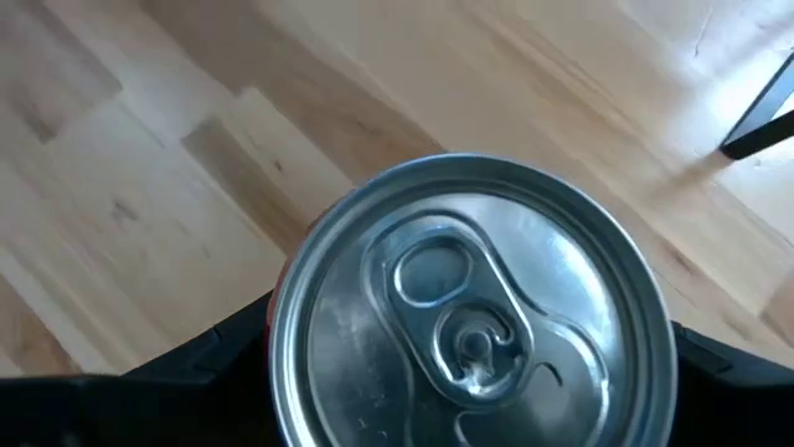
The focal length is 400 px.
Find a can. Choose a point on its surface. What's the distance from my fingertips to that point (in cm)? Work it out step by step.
Where the fingertips would meet: at (444, 292), depth ≈ 10.9 cm
Can: at (473, 333), depth ≈ 6.3 cm
Forward = object depth - fingertip depth = 6.3 - 10.9 = -4.6 cm
Right of the fingertips ≈ 0.0 cm
Down from the fingertips ≈ -0.1 cm
Straight-line distance = √(forward² + right² + down²) = √((-4.6)² + 0.0² + (-0.1)²) = 4.6 cm
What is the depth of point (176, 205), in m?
0.175
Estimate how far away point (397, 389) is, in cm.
6.2
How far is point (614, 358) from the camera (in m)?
0.064
